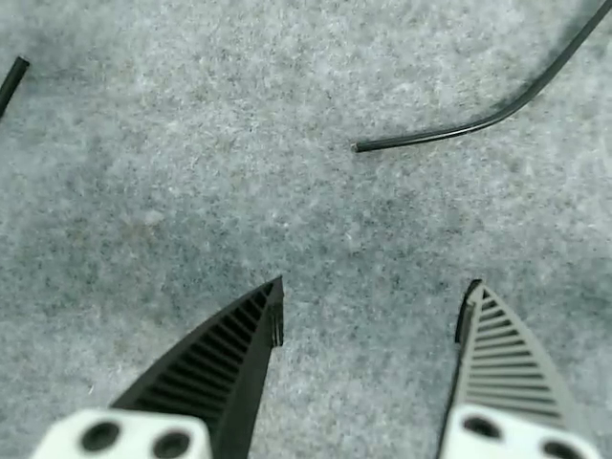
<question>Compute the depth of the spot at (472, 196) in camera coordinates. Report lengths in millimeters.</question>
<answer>156</answer>
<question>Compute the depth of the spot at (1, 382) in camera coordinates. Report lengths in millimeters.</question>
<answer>166</answer>
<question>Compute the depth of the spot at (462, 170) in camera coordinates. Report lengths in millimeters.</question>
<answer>158</answer>
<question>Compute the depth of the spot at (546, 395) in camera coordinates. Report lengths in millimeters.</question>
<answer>81</answer>
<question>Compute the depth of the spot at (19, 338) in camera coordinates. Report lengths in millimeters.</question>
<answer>167</answer>
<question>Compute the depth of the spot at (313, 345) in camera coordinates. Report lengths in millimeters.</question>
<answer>156</answer>
